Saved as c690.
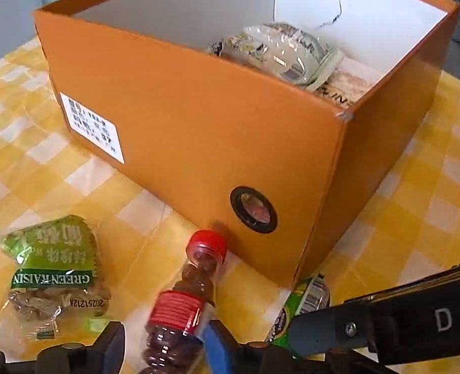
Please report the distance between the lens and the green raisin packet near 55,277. 0.162 meters
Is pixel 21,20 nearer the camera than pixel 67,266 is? no
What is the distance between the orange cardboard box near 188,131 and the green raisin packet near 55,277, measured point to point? 0.094 meters
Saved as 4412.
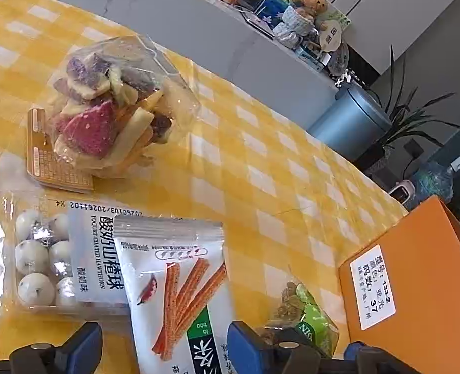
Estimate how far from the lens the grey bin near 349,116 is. 1.494 meters
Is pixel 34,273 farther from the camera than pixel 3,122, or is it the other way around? pixel 3,122
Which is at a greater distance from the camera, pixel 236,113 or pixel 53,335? pixel 236,113
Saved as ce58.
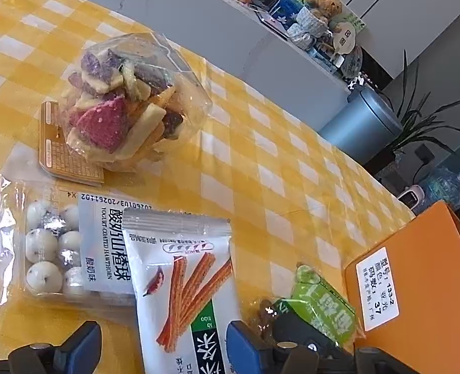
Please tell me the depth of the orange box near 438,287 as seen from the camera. 0.237 meters
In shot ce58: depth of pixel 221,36 1.387 meters
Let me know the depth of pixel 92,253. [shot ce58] 0.157 meters
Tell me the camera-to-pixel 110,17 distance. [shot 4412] 1.268 meters
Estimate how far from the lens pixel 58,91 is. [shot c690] 0.239 meters
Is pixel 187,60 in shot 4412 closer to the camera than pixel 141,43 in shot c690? no
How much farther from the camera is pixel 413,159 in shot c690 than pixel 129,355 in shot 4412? 0.117 meters
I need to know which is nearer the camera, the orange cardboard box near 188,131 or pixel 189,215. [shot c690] the orange cardboard box near 188,131
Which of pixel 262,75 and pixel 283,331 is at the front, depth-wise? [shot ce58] pixel 283,331
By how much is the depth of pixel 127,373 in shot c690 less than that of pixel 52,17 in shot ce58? 0.147 meters
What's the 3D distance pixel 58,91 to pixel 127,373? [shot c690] 0.192 meters
